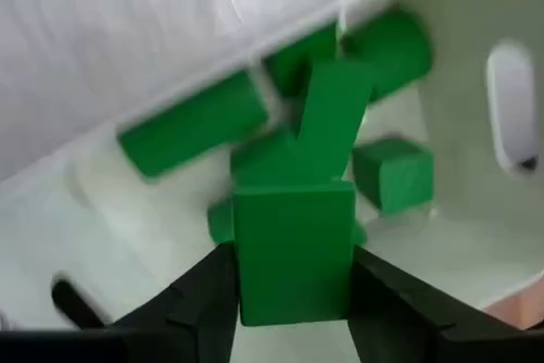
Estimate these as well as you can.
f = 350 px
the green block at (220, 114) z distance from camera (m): 0.152
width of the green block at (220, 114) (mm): 22
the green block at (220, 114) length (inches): 2.4
